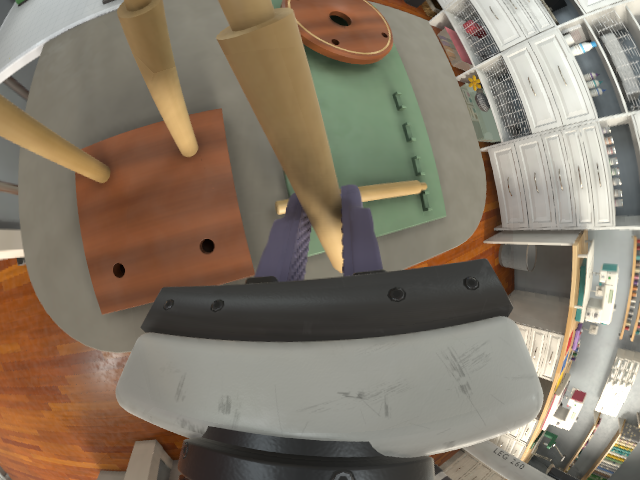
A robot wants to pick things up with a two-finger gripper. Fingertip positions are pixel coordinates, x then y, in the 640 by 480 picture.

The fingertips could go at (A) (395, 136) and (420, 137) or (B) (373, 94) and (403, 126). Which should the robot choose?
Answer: A

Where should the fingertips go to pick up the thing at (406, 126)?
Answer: [[393, 115], [420, 148]]

